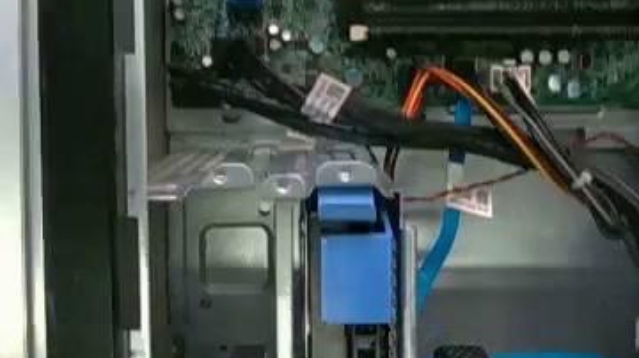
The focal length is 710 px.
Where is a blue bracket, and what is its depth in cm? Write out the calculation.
Pixel: (357, 238)
Edge pixels: (356, 186), (356, 323)
Size in the image = 323 - 186 = 137 px
True size: about 4.1 cm
Depth = focal length * true size / size in the image = 710 * 4.1 / 137 = 21.2 cm
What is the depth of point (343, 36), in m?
0.34
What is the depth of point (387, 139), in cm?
28.7
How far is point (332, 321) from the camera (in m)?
0.21
